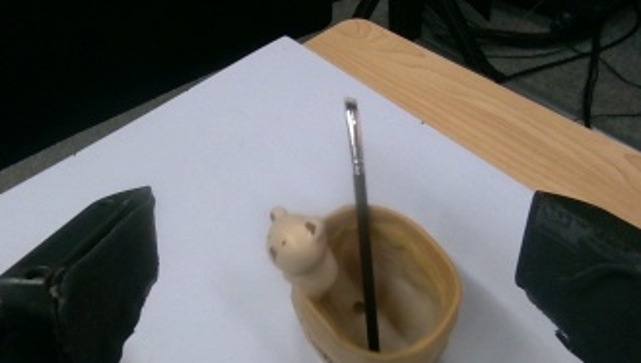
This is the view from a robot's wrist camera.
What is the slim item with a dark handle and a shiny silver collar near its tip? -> A small brush
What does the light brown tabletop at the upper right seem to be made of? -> It seems to be made of wood or a wood-look laminate.
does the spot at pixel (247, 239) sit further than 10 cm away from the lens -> Yes
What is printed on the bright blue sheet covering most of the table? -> The sheet is white, not bright blue, and looks blank.
